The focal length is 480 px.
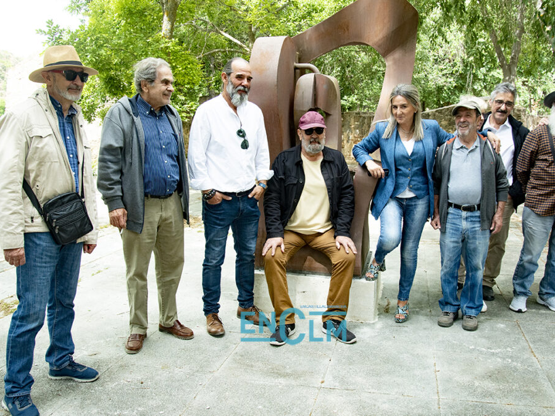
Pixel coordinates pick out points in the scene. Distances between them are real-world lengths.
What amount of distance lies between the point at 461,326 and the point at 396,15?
2.55 m

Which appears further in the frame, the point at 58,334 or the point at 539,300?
the point at 539,300

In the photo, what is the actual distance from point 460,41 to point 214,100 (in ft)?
57.9

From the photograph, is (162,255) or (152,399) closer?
(152,399)

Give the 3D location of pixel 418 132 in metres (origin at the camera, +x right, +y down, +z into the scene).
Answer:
(1.03, -0.55, 3.51)

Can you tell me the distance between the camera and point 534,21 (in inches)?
376

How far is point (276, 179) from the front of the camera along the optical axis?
3555mm

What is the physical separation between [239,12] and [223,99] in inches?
375

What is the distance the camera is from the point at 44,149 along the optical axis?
253 centimetres

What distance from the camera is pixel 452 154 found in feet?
11.4

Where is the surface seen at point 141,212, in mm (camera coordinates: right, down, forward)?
(-853, 25, 3062)

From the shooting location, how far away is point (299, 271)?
12.5 ft

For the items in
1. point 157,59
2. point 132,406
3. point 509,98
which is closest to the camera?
point 132,406

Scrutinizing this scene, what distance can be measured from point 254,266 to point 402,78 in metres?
1.98

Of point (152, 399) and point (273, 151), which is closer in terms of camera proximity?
point (152, 399)

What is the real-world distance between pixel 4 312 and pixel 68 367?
1487 mm

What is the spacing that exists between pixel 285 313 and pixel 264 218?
815 mm

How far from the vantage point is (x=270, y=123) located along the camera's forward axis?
3.84 meters

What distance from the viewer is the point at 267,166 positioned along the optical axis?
3575 millimetres

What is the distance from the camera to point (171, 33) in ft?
32.7

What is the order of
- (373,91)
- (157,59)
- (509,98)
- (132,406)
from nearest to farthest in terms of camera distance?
(132,406), (157,59), (509,98), (373,91)

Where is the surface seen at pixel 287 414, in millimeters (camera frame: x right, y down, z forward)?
(51, 1057, 2476)

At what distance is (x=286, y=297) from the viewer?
3439mm
